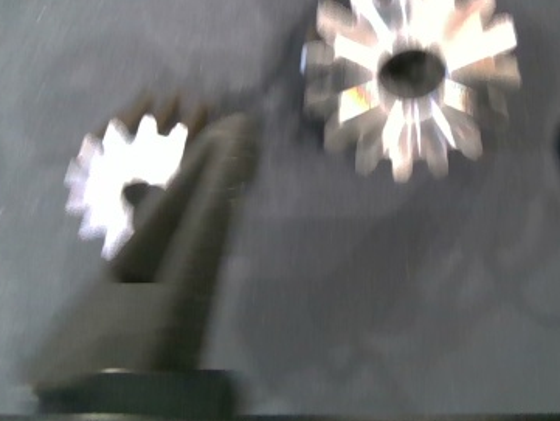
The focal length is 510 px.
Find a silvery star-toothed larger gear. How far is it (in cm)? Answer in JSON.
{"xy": [399, 64], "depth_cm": 11.9}
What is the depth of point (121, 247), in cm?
8.2
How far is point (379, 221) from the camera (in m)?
0.166
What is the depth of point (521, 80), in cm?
14.7
